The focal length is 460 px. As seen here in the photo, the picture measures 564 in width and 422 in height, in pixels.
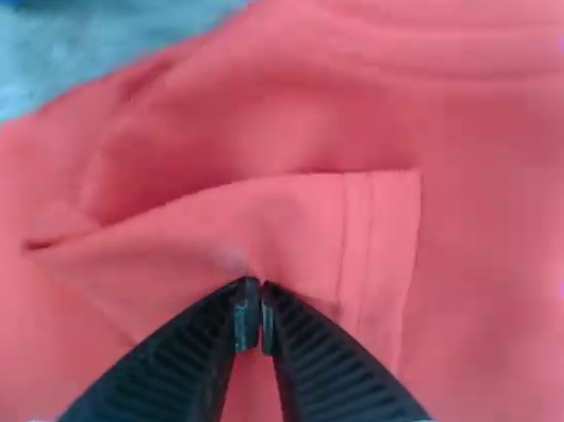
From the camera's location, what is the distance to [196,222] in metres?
0.122

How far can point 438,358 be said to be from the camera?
0.138 m

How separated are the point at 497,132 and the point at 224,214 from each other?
78 millimetres

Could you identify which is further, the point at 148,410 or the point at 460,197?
the point at 460,197

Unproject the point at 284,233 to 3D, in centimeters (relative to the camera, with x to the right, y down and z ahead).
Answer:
(0.1, 0.6, 12.5)

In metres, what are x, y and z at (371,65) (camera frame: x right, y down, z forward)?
(0.023, -0.037, 0.119)

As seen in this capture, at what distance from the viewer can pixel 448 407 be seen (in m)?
0.142

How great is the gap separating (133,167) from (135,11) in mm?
37

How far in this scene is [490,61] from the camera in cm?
12.0

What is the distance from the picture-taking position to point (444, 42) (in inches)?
4.66

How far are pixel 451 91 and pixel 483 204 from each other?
1.31 inches

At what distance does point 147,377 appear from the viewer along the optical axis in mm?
90

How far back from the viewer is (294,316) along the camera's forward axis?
0.114m

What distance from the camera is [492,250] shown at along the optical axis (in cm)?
13.1

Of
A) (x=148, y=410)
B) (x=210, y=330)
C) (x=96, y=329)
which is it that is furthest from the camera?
(x=96, y=329)

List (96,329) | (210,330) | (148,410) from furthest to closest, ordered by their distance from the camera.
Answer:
1. (96,329)
2. (210,330)
3. (148,410)

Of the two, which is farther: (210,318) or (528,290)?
(528,290)

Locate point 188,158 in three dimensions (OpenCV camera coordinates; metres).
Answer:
(-0.024, -0.014, 0.122)

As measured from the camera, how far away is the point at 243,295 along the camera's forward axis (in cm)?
12.1

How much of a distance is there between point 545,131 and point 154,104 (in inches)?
4.12

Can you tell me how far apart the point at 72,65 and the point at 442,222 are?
0.105 meters

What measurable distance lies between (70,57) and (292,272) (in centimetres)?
7.8

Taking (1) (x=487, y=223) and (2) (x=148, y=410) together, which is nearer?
(2) (x=148, y=410)
